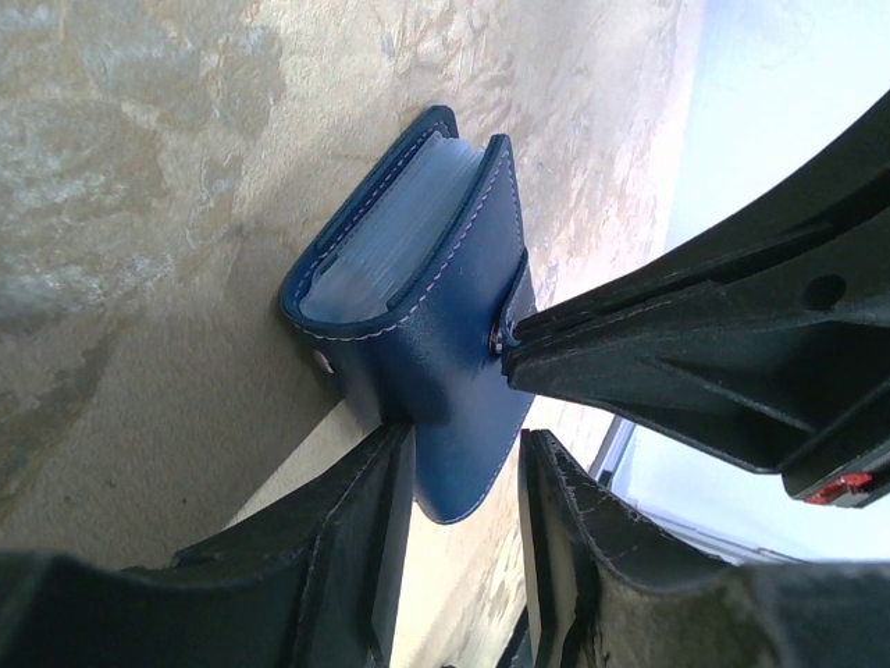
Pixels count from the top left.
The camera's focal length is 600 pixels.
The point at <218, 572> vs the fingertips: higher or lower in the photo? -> Lower
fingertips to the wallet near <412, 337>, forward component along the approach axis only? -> 0.6cm
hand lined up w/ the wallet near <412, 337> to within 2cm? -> No
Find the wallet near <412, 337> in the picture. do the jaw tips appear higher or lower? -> Lower
